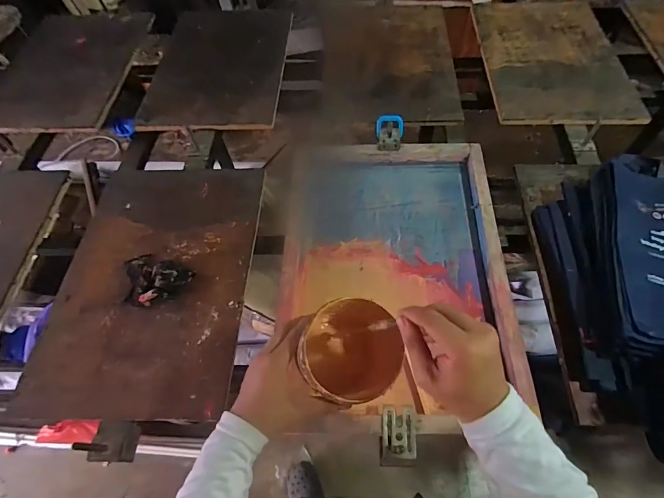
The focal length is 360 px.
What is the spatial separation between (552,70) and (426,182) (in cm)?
60.0

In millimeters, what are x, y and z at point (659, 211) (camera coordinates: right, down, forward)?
(679, -76, 712)

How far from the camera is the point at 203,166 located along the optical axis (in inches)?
40.31

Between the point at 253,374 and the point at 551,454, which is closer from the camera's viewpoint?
the point at 551,454

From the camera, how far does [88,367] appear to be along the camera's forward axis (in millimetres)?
720

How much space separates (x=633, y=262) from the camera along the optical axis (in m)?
0.664

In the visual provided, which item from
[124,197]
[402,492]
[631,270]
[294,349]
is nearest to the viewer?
[294,349]

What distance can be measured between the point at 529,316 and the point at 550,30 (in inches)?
39.70

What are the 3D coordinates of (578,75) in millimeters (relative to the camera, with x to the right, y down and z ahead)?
(723, -503, 1054)

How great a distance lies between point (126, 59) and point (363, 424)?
1.459 m

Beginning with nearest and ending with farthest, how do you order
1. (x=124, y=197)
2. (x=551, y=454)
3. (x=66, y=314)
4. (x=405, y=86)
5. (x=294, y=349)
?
(x=551, y=454) < (x=294, y=349) < (x=66, y=314) < (x=124, y=197) < (x=405, y=86)

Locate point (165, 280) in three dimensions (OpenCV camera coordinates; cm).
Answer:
(-34.1, 6.9, 76.7)

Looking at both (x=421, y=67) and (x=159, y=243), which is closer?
(x=159, y=243)

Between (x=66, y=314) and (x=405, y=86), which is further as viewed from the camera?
(x=405, y=86)

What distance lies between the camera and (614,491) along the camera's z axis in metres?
1.159

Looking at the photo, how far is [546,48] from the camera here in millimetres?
1178

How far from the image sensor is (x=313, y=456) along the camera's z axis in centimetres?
137.8

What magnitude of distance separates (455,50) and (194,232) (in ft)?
6.184

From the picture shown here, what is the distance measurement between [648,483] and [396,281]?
1311mm

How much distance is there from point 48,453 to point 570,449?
6.696 ft

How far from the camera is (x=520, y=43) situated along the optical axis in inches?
45.82

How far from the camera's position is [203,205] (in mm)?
911

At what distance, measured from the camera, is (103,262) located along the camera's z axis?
830mm
